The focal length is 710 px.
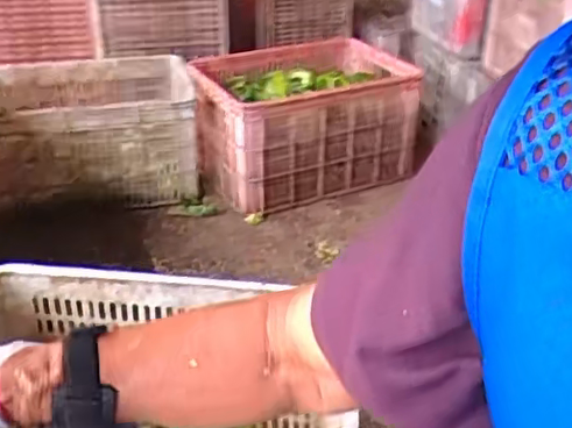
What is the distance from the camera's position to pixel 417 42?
6.132 feet

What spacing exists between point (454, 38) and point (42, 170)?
3.481 feet

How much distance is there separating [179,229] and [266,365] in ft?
3.738

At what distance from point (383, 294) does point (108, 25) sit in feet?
4.991

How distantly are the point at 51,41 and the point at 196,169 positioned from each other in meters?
0.487

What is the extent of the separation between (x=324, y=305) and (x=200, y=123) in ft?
4.061

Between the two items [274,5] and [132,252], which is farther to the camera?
[274,5]

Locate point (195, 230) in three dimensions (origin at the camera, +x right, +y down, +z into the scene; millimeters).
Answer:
(-200, 37, 1565)

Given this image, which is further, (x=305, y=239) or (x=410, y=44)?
(x=410, y=44)

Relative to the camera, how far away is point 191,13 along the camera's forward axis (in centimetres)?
171.3

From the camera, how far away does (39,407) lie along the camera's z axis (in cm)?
42.7

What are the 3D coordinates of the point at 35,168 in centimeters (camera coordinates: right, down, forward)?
(-54.4, -10.0, 154.4)

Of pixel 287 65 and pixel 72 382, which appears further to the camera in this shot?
pixel 287 65

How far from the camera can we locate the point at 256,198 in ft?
5.171

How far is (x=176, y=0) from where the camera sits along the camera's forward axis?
1681 millimetres

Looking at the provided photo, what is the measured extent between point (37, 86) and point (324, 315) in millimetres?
1501

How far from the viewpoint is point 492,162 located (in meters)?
0.249

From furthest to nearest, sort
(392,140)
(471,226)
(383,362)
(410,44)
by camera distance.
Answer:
1. (410,44)
2. (392,140)
3. (383,362)
4. (471,226)

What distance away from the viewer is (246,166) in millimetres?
1546

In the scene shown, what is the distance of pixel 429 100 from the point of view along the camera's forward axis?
6.252ft

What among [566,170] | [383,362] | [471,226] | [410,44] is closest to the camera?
[566,170]

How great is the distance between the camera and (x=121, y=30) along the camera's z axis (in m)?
1.710

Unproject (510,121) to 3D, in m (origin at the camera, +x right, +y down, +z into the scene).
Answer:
(0.077, -0.032, 0.244)
